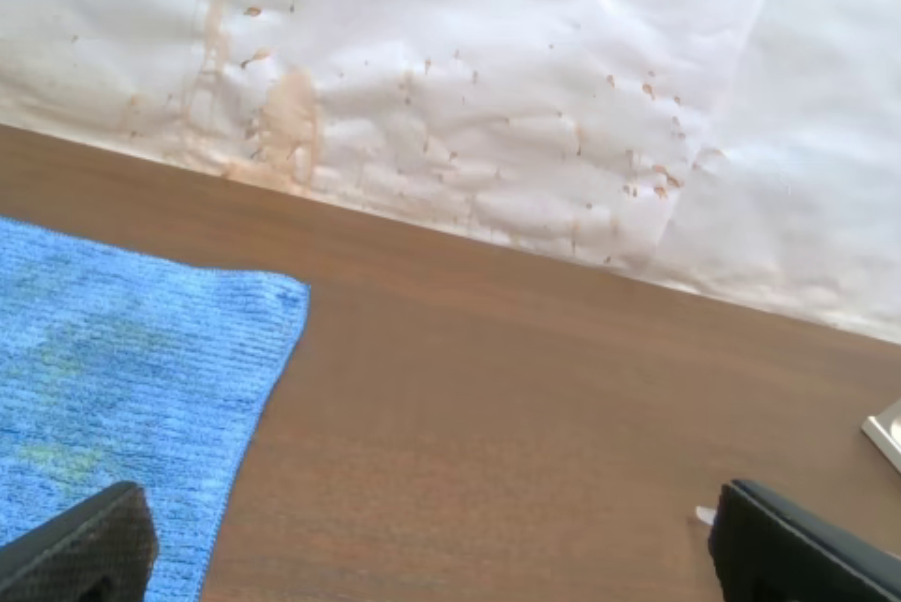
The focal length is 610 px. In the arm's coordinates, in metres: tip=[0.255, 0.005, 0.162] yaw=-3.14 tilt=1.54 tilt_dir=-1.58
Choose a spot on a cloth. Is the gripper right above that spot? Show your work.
Cloth: pixel (59, 364)
Where the gripper would land: below the image
Error right in the image ≈ -0.177 m
Error up in the image ≈ 0.198 m
Image right, in the arm's axes = (cos(yaw), sin(yaw)) = (cos(-3.14), sin(-3.14)) = (-1.000, -0.002)
Image up, in the arm's axes = (-sin(yaw), cos(yaw)) = (0.002, -1.000)
Move = error right × image right + error up × image up = -0.177 × (-1.000, -0.002) + 0.198 × (0.002, -1.000) = (0.177, -0.198) m
Goal = tip + move = (0.255, 0.005) + (0.177, -0.198) = (0.432, -0.193) m
Distance to move = √(0.177² + (-0.198)²) = 0.266 m
Lined up (within 0.02 m)? 0.266 ≥ 0.02, so no
